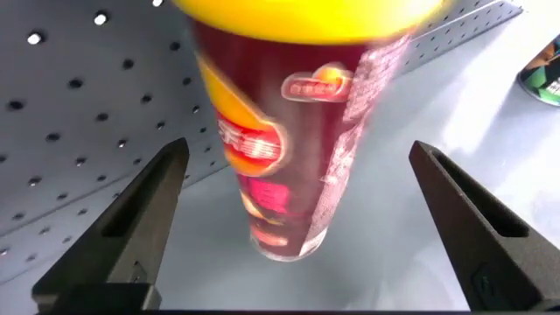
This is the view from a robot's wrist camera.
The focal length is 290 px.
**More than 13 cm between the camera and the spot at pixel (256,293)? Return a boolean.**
True

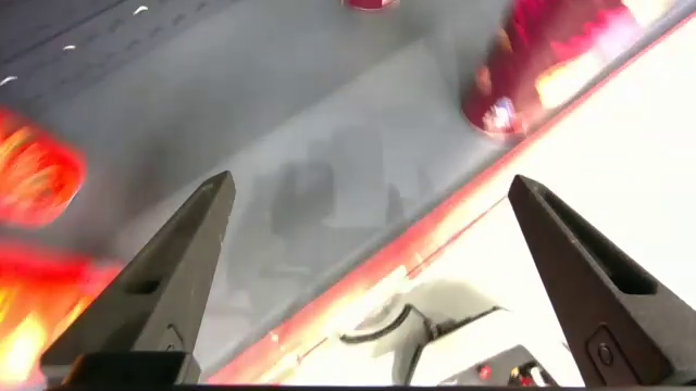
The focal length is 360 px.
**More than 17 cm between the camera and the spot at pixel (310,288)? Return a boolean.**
True

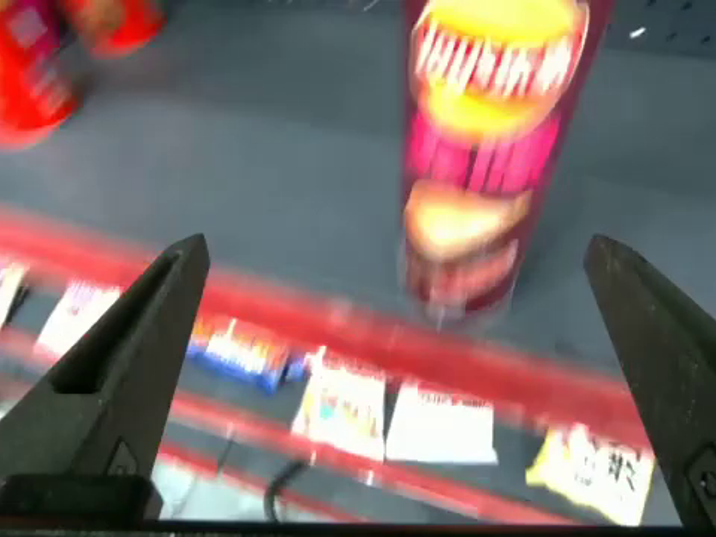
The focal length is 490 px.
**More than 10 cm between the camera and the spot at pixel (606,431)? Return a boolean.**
True

